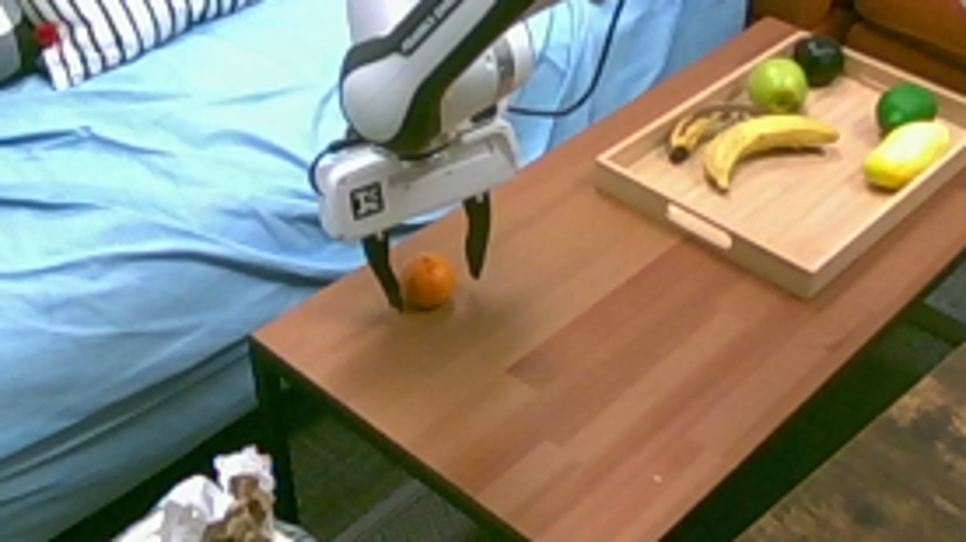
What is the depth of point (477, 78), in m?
1.14
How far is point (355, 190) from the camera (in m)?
1.27
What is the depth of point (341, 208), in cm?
126.8
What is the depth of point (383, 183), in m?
1.28
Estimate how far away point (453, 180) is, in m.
1.32
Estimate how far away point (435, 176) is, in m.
1.31
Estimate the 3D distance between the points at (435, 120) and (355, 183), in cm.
18.3
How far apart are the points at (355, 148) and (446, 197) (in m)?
0.11
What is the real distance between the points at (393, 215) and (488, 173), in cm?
10.3
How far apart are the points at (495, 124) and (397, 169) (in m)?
0.10
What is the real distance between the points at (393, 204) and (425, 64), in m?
0.25
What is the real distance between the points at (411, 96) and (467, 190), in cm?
25.5
